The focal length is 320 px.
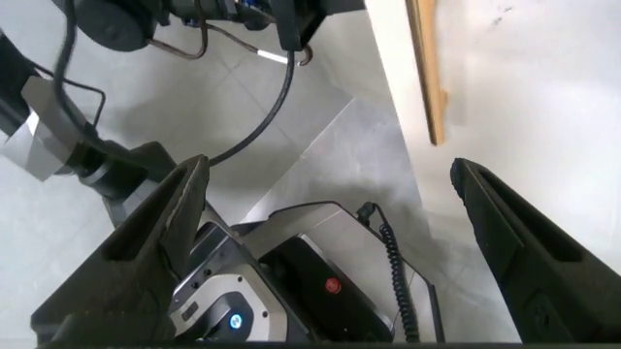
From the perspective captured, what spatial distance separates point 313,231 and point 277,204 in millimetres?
337

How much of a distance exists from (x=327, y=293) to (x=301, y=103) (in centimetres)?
50.5

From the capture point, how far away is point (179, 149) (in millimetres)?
750

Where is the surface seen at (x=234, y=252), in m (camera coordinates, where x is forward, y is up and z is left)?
(0.479, -0.118, 0.113)

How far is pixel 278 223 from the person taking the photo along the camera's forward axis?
2.321 feet

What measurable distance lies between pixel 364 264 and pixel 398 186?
299mm

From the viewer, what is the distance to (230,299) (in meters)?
0.439

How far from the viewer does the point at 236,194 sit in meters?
0.932

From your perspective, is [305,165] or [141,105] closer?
[141,105]

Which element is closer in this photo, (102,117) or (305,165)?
(102,117)

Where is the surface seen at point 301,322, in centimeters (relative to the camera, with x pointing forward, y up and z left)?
(40.8, -19.1, 1.0)

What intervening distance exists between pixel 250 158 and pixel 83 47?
44.9 centimetres

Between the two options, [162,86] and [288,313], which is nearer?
[288,313]

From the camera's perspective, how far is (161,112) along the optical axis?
67.2 centimetres

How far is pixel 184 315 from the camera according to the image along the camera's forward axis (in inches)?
17.71

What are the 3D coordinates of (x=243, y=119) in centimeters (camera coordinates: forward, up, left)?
(80.1, 13.8, 16.6)

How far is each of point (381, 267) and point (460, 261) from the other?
0.236 meters

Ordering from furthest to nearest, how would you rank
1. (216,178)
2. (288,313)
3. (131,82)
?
(216,178), (131,82), (288,313)

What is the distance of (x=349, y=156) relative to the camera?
930 millimetres

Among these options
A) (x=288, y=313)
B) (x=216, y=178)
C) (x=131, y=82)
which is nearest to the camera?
(x=288, y=313)

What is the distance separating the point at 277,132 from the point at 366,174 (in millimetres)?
275

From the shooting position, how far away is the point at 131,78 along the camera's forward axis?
59.7cm

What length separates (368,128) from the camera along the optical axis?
0.936 meters
